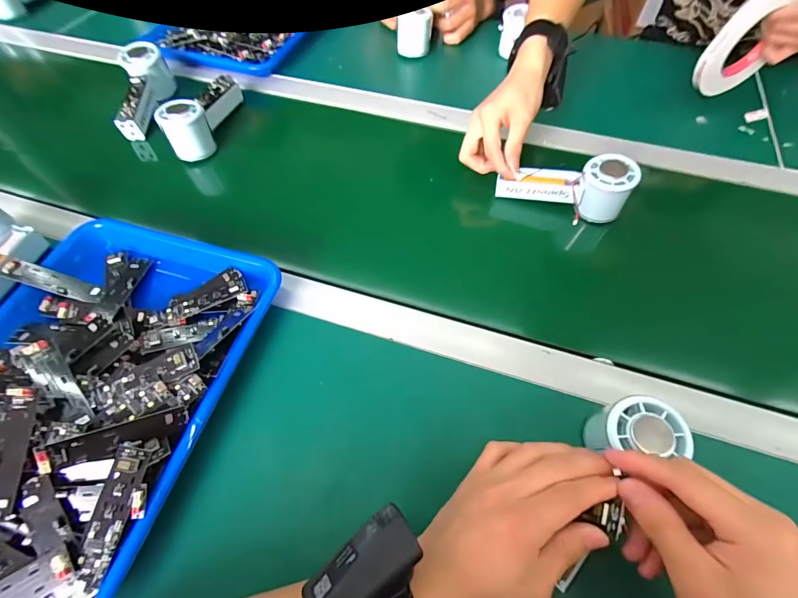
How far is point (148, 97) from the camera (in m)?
0.539
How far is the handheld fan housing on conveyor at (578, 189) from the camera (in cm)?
46.5
